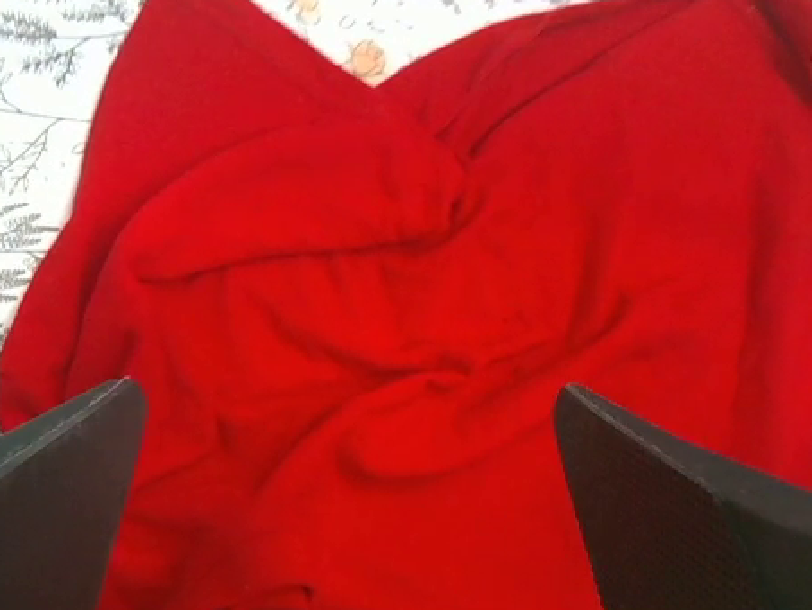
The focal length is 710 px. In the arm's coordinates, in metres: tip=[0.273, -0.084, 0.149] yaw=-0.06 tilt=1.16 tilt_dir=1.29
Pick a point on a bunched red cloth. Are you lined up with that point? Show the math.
Bunched red cloth: pixel (508, 235)
Spot straight below the gripper: (197, 430)
Error right in the image ≈ 0.139 m
Error up in the image ≈ 0.093 m
Image right, in the arm's axes = (cos(yaw), sin(yaw)) = (cos(-0.06), sin(-0.06)) = (0.998, -0.060)
Image up, in the arm's axes = (-sin(yaw), cos(yaw)) = (0.060, 0.998)
Move = error right * image right + error up * image up = 0.139 * (0.998, -0.060) + 0.093 * (0.060, 0.998) = (0.144, 0.084) m
Goal = tip + move = (0.273, -0.084) + (0.144, 0.084) = (0.417, 0.000) m
Length of the move = sqrt(0.144^2 + 0.084^2) = 0.167 m
Lined up (within 0.02 m)? 0.167 >= 0.02, so no
